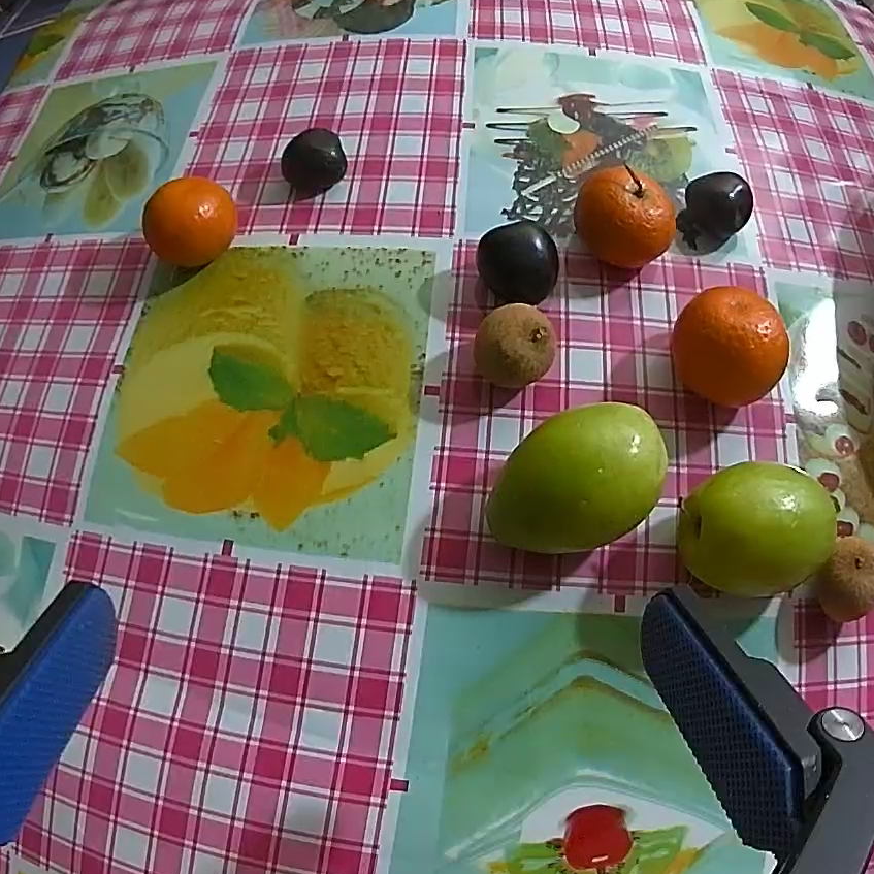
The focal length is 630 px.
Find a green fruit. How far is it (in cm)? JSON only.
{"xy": [588, 473], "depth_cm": 15.8}
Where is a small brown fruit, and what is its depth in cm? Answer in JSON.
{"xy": [514, 347], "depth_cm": 18.7}
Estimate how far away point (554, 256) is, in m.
0.205
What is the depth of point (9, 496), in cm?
21.5
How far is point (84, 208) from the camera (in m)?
0.268
